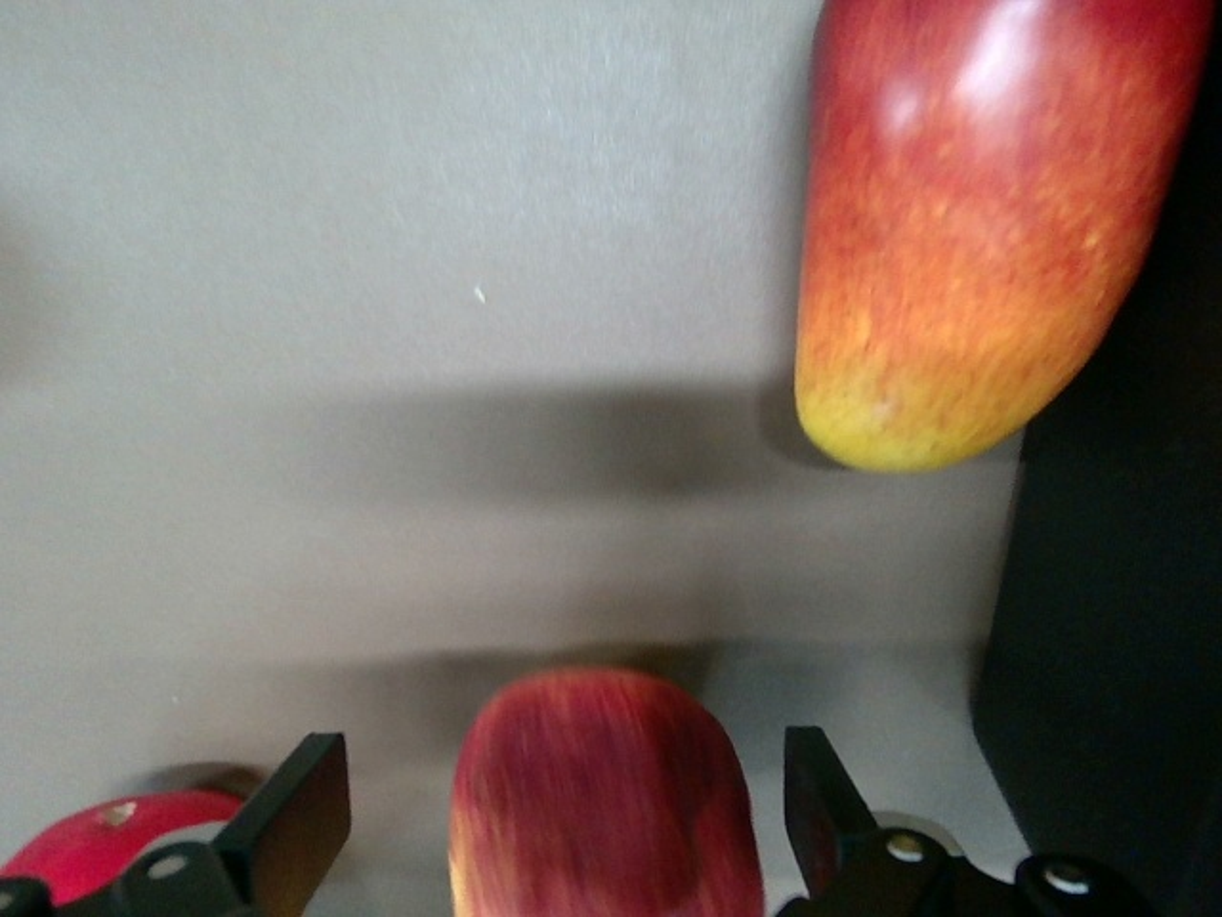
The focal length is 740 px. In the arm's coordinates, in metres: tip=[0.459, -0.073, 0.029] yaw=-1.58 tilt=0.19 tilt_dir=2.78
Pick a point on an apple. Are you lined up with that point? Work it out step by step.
Apple: at (602, 803)
Spot straight below the gripper: (570, 746)
Offset right in the image ≈ 0.009 m
Offset up in the image ≈ 0.006 m (measured parallel to the ground, though from here the point appears below the landing spot)
Image right, in the arm's axes = (cos(yaw), sin(yaw)) = (cos(-1.58), sin(-1.58)) = (-0.009, -1.000)
Image up, in the arm's axes = (-sin(yaw), cos(yaw)) = (1.000, -0.009)
Move = offset right × image right + offset up × image up = 0.009 × (-0.009, -1.000) + 0.006 × (1.000, -0.009) = (0.006, -0.009) m
New position = tip + move = (0.459, -0.073) + (0.006, -0.009) = (0.465, -0.082) m
Length of the move = √(0.006² + (-0.009)²) = 0.011 m
Lined up (within 0.02 m)? 0.011 < 0.02, so yes
